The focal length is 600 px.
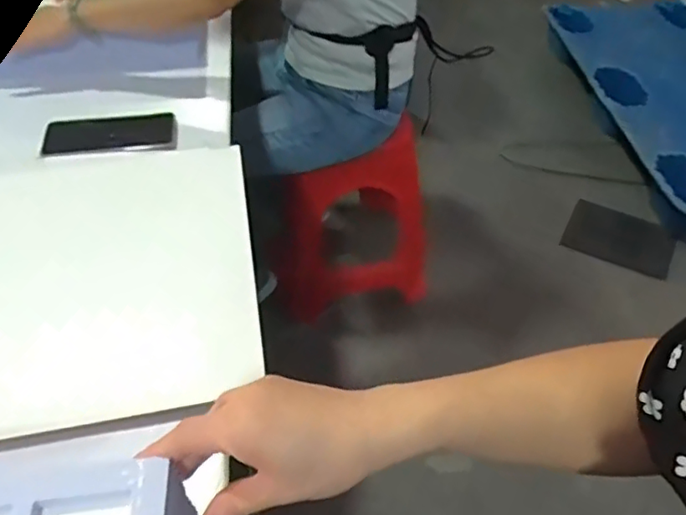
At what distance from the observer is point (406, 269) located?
1508mm

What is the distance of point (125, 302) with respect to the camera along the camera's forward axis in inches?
28.76

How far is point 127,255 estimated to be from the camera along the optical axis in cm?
73.8

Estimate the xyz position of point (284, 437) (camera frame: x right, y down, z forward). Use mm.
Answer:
(-33, 101, 339)

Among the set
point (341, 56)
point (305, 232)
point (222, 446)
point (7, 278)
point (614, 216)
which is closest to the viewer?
point (222, 446)

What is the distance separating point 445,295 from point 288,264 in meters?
0.41

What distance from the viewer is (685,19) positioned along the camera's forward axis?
212.7 centimetres

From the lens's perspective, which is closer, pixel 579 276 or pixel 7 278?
pixel 7 278

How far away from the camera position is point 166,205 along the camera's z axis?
737 mm

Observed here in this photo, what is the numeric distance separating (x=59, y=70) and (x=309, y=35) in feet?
1.33

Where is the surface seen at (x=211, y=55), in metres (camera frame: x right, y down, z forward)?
(-0.207, -0.317, 0.946)

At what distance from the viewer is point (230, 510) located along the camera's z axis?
34.7 centimetres

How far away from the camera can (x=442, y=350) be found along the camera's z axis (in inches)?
60.73

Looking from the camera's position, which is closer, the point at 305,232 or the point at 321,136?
the point at 321,136

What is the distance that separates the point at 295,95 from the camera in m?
1.14

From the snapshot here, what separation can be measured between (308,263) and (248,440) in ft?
3.84

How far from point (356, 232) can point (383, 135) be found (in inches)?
13.70

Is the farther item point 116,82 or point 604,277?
point 604,277

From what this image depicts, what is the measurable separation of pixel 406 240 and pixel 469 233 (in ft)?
0.67

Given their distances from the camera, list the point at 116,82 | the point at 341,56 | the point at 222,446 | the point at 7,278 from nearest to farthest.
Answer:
the point at 222,446, the point at 7,278, the point at 116,82, the point at 341,56

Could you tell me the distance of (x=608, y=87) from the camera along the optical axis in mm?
1925

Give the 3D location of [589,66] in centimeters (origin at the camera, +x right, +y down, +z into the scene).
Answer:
(81.8, -63.5, 200.1)

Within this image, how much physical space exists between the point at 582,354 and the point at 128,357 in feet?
1.73
